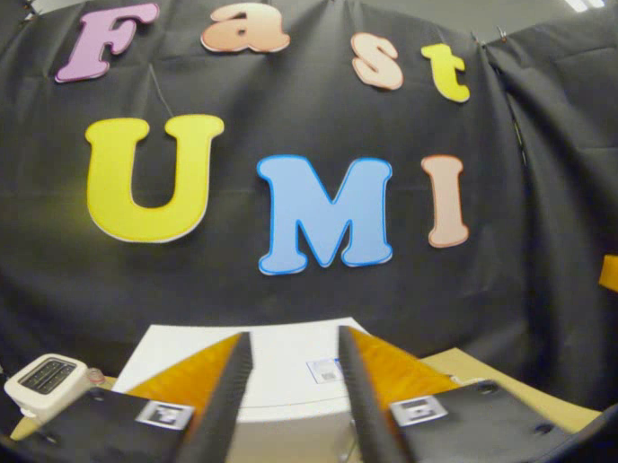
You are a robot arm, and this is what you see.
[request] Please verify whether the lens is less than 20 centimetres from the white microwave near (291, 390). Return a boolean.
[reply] False
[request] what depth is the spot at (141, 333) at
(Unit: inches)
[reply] ~22.6 inches
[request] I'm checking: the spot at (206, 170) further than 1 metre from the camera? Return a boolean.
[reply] False
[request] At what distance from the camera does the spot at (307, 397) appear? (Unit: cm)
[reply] ~33.2 centimetres
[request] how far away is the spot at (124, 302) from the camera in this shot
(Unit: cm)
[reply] ~56.2 centimetres
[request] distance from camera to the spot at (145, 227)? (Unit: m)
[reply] ~0.568 metres
